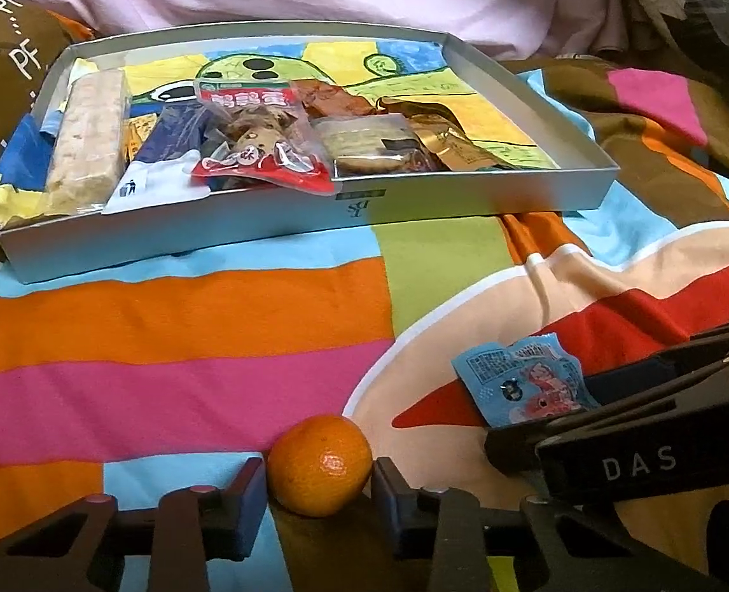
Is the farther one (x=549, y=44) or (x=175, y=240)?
(x=549, y=44)

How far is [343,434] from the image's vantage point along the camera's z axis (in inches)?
5.75

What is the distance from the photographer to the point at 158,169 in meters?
0.186

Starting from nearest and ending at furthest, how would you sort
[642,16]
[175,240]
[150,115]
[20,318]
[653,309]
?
[20,318] < [175,240] < [653,309] < [150,115] < [642,16]

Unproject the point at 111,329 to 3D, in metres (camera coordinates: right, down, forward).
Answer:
(-0.101, 0.011, 0.172)

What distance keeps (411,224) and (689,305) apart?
0.579 ft

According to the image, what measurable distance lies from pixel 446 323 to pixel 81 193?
175mm

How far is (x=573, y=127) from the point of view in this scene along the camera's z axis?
1.006ft

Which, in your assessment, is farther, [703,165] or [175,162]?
[703,165]

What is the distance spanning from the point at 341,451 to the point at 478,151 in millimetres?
184

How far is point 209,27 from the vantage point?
1.136 ft

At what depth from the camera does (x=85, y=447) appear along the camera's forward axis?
0.141 metres

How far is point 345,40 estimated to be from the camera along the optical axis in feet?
1.308

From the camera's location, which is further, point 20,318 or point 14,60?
point 14,60

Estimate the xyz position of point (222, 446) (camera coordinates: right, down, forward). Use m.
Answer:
(-0.051, 0.054, 0.161)

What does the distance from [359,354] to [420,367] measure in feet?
0.093

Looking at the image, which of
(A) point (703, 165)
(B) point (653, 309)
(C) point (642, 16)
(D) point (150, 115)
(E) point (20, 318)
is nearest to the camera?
(E) point (20, 318)

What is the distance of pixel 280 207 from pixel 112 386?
0.349 feet

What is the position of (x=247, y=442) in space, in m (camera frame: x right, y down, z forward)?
(-0.043, 0.054, 0.165)

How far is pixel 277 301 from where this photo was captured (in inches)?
7.89

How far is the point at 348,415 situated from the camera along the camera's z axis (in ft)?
0.613

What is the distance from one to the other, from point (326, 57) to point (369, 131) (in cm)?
19.7

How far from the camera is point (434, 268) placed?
0.760 ft
